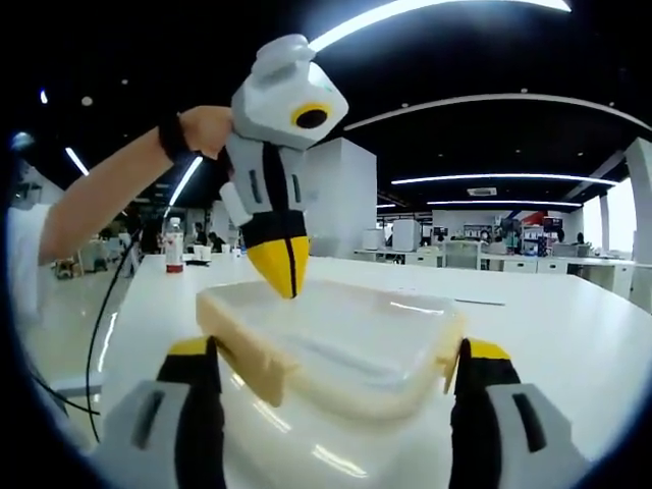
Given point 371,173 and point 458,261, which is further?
point 371,173

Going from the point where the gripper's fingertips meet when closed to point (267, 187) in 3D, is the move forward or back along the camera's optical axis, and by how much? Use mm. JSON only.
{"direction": "forward", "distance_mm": 27}

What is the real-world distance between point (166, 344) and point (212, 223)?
6057 mm

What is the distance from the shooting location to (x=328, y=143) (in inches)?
138.87

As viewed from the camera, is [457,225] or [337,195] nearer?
[337,195]

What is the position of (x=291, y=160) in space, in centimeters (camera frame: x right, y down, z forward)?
(-4.0, -7.6, 17.4)

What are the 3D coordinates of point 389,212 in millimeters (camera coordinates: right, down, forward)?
(1411, -942, 5587)

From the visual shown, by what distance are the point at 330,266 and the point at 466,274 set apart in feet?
2.073

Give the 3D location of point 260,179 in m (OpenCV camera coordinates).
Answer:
(-0.056, -0.050, 0.144)

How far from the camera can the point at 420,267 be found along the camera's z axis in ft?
3.340

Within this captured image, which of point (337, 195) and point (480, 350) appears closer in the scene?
point (480, 350)

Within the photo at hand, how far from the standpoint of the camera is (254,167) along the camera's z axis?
141 millimetres

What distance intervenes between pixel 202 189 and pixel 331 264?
225.75 inches

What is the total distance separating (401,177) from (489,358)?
209.22 inches

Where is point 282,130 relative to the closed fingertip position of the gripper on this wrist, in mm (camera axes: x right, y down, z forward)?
(-51, -140, 8)

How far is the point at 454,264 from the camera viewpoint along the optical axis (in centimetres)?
214.3

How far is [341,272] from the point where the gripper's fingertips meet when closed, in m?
0.730

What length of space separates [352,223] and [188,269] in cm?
294.6

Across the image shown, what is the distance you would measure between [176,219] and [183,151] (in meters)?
0.666

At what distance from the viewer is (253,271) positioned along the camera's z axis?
80.4 centimetres

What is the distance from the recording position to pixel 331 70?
1.893 m

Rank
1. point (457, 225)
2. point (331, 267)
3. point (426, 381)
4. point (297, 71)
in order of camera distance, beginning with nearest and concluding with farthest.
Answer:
point (426, 381) < point (297, 71) < point (331, 267) < point (457, 225)

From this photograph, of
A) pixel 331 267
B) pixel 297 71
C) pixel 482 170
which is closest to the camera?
pixel 297 71

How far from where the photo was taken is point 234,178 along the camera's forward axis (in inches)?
5.10

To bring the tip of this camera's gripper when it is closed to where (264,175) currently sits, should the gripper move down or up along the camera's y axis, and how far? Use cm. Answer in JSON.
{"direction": "up", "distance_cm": 11.1}

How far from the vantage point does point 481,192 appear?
4.766 m

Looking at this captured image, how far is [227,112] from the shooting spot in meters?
0.136
